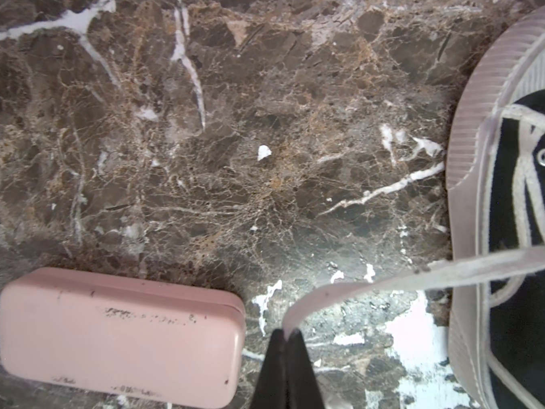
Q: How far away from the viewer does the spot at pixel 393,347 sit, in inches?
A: ~8.4 in
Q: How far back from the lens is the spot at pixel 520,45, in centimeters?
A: ~13.5 cm
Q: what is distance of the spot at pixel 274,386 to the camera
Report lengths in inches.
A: ~2.8 in
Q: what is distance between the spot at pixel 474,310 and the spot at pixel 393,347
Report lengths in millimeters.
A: ~70 mm
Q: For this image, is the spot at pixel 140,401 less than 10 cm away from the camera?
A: nope
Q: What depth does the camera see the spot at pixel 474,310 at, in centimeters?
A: ~17.0 cm
